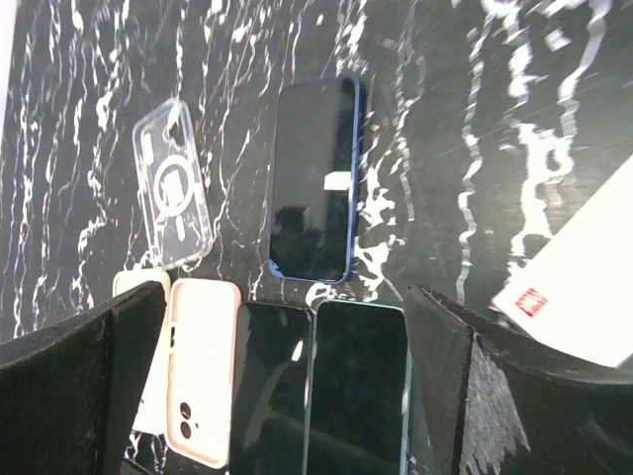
Compute the depth of the spot at pixel [265, 143] in camera coordinates.
A: 104 mm
B: 190 mm
C: 57 mm
D: 347 mm
=> D: 347 mm
depth from camera for the spot at pixel [437, 401]
A: 215 mm
B: 32 mm
C: 114 mm
D: 60 mm
=> C: 114 mm
Taking the spot at pixel [126, 397] as the closer one, how much farther is the spot at pixel [539, 144]?
A: 69 mm
B: 127 mm
C: 38 mm
D: 21 mm
=> B: 127 mm
Can you see whether the spot at pixel [260, 347] or the spot at pixel [484, 159] is farther from the camera?
A: the spot at pixel [484, 159]
B: the spot at pixel [260, 347]
=> B: the spot at pixel [260, 347]
distance from camera to the spot at pixel [327, 349]?
A: 110 mm
B: 301 mm
C: 182 mm
=> B: 301 mm
